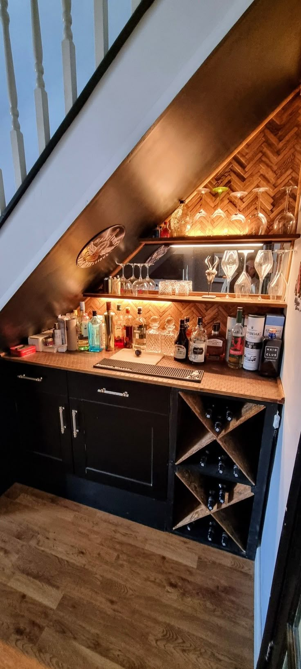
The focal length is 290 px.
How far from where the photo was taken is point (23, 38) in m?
1.29

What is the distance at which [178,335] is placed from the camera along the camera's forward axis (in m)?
1.67

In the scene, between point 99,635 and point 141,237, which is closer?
point 99,635

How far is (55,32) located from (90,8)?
0.57 ft

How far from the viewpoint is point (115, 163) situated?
101 centimetres

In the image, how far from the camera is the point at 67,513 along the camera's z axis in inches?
68.4

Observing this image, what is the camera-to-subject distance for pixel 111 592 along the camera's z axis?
132 cm

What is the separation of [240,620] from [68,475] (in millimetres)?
1115

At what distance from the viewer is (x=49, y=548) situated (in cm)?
152

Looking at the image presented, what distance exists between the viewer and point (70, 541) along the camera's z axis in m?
1.56

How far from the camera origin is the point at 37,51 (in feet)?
3.10

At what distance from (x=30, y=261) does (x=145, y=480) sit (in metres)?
1.29

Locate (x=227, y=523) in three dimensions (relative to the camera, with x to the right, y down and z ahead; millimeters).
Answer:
(410, 1002, 1521)

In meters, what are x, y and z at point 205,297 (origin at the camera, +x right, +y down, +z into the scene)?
(0.31, -0.21, 1.63)

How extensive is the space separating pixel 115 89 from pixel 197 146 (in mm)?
513

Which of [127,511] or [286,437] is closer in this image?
[286,437]

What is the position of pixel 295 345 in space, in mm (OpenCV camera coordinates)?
(548, 41, 1077)

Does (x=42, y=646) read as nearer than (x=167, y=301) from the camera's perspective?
Yes

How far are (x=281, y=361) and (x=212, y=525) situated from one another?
37.9 inches

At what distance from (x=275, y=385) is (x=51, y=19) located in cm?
182

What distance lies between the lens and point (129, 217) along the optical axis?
1484 millimetres
